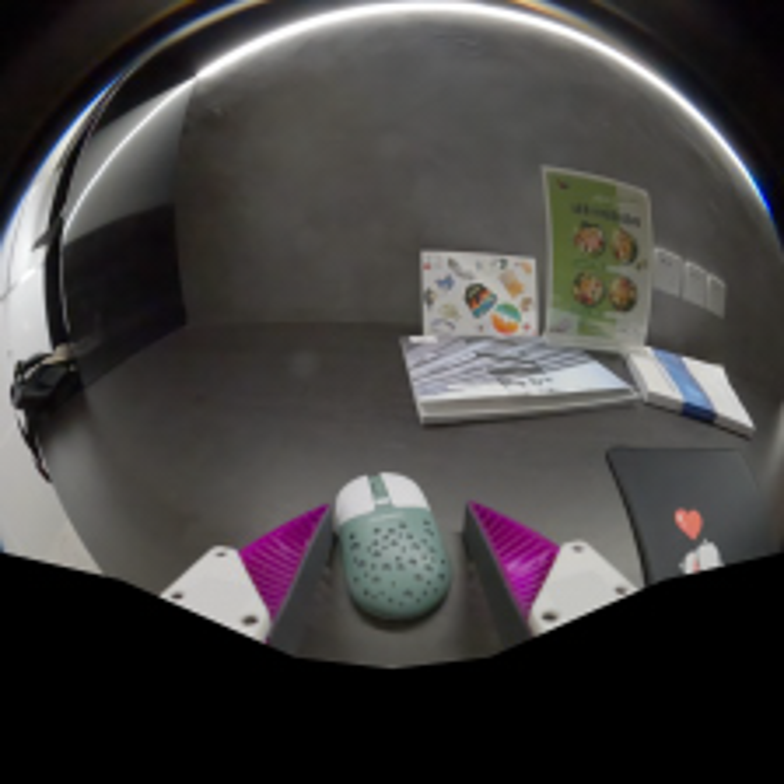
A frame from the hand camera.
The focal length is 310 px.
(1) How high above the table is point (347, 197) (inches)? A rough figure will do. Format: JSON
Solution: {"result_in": 10}
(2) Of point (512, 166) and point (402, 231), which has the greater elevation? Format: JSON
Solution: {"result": "point (512, 166)"}
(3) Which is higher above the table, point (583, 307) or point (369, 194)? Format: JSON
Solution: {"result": "point (369, 194)"}
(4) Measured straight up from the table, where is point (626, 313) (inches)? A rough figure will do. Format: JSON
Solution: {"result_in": 4}
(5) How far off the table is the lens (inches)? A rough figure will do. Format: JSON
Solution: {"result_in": 7}
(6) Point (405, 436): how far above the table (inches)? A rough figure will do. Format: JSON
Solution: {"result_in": 0}
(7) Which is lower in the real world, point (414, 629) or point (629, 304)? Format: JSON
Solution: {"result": "point (414, 629)"}
